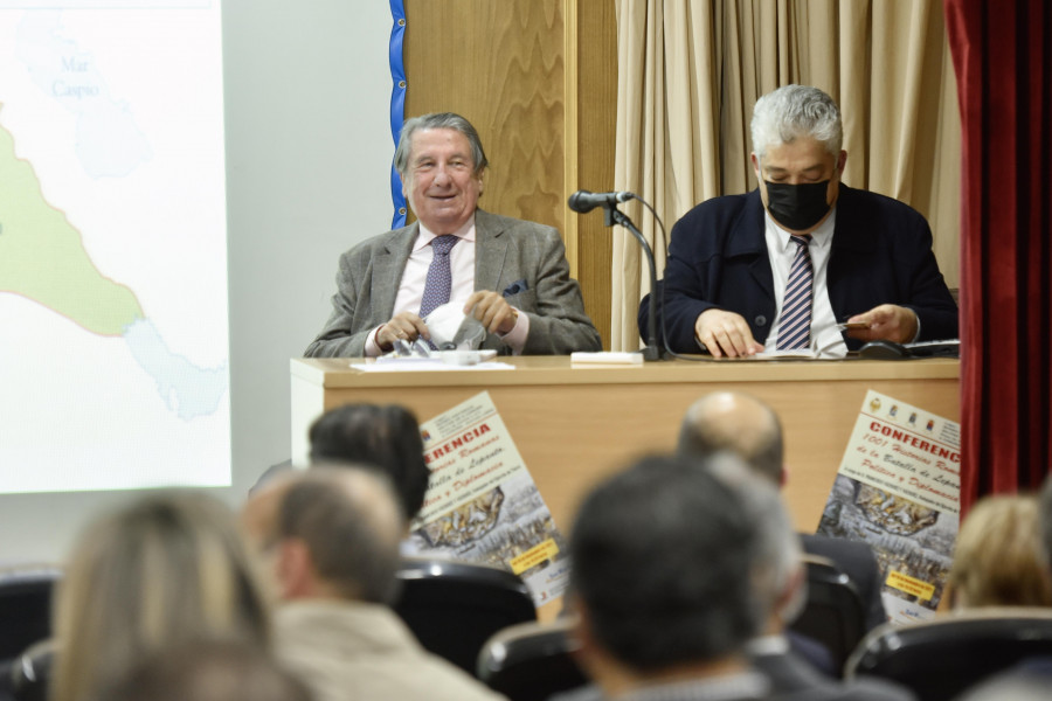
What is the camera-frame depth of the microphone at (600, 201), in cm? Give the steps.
Opposite edges: (568, 198), (633, 198)
Physical size across the line of sight ≈ 11.3 cm
Apparent size = 633 - 568 = 65 px
Focal length ≈ 3270 px
Distance = focal length · physical size / apparent size = 3270 · 11.3 / 65 = 568.5 cm
